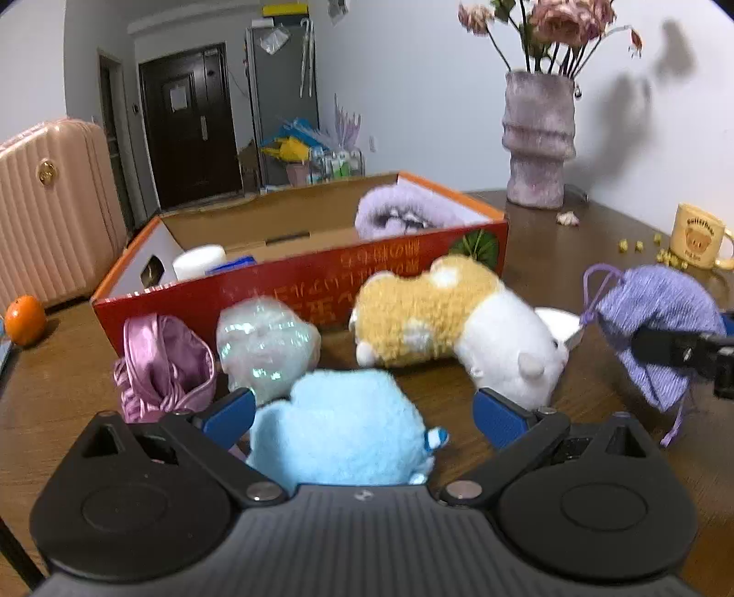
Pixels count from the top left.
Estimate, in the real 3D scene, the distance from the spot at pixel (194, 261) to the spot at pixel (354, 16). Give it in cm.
around 192.1 centimeters
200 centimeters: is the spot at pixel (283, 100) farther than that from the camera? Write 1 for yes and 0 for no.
1
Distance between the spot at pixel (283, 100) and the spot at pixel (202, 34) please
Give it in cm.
around 225.0 centimeters
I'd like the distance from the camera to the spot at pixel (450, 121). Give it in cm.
around 105.0 centimeters
